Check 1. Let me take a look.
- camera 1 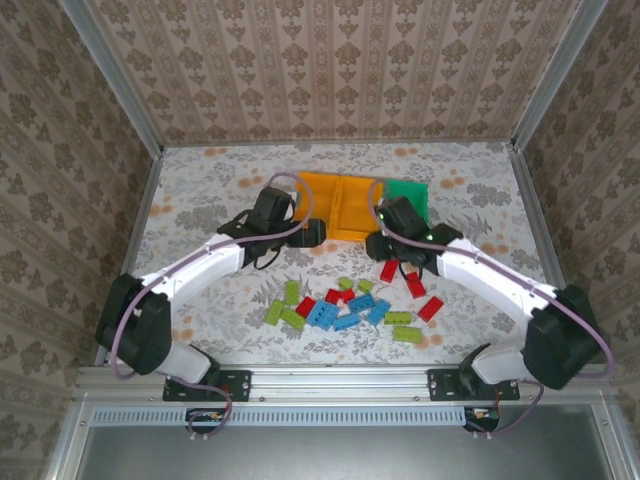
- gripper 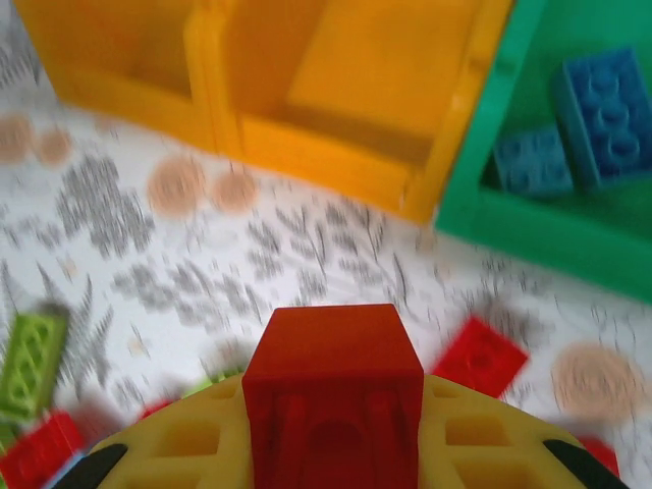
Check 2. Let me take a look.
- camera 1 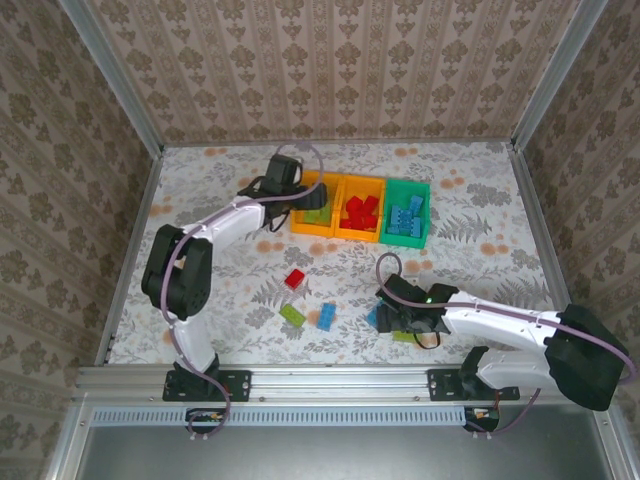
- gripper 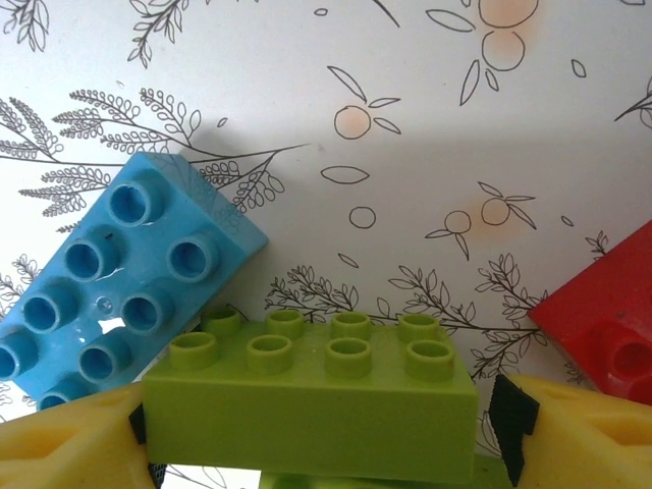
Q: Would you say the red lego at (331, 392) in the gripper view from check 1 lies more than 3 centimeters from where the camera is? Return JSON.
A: {"result": true}
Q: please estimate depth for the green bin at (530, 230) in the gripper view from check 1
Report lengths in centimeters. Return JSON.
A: {"result_cm": 17.0}
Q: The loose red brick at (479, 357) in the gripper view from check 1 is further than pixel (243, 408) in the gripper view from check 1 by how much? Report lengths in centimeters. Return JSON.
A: {"result_cm": 11.2}
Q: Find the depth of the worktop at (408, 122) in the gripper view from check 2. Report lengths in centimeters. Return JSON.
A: {"result_cm": 9.3}
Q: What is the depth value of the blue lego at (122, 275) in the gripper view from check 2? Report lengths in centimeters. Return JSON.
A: {"result_cm": 8.7}
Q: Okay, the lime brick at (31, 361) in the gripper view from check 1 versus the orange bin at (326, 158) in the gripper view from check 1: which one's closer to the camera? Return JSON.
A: {"result": "orange bin"}
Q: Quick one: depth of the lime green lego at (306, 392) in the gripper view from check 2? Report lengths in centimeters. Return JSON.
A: {"result_cm": 7.1}
